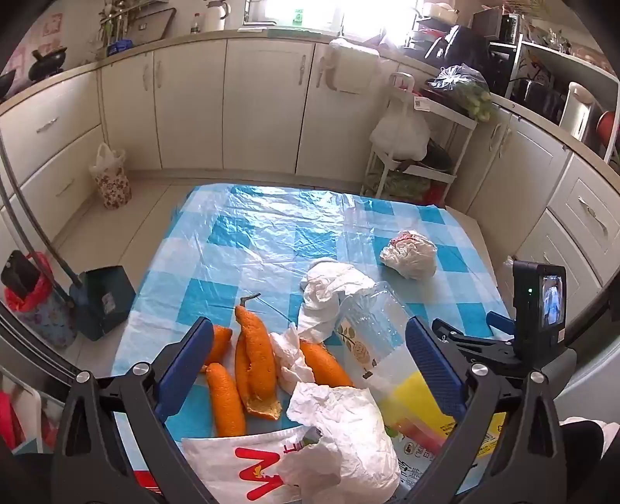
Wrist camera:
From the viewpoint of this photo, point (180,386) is 7 centimeters away.
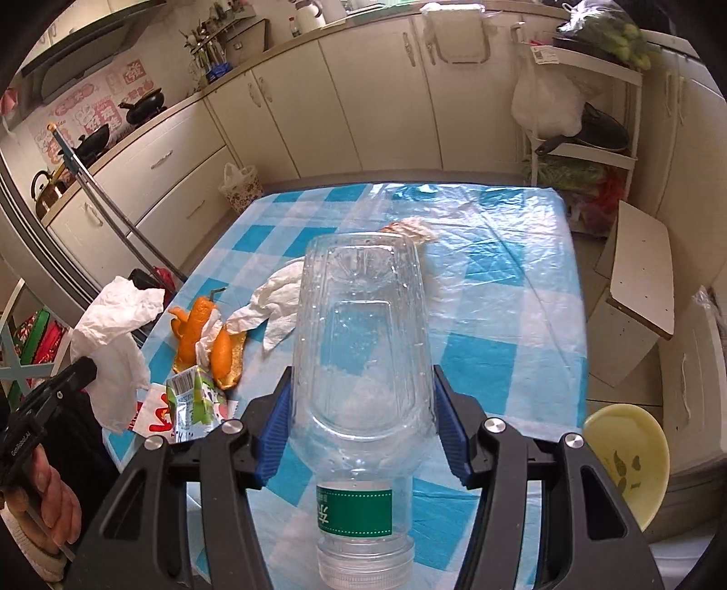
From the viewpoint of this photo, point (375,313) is 11 centimeters away.
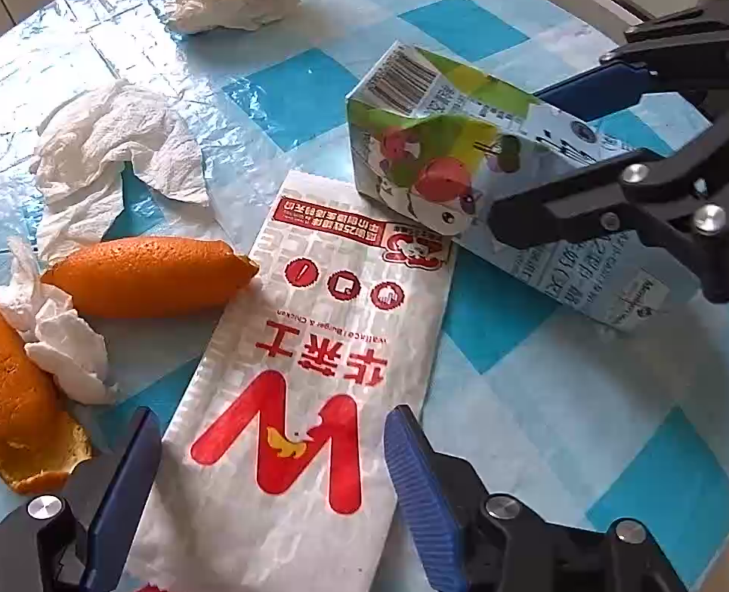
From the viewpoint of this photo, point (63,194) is 16 centimeters away.
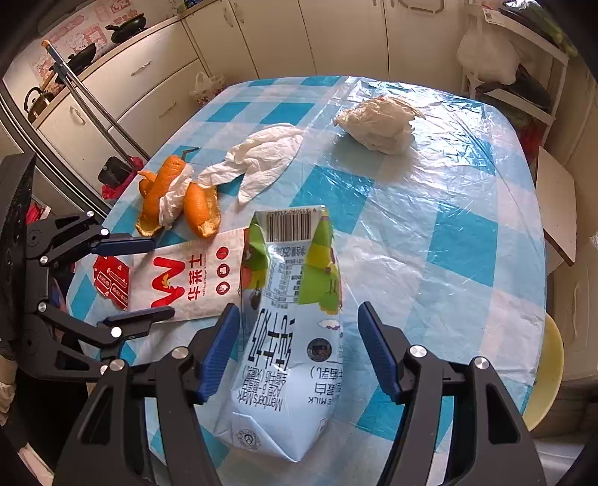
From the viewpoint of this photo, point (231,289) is 16 centimeters away.
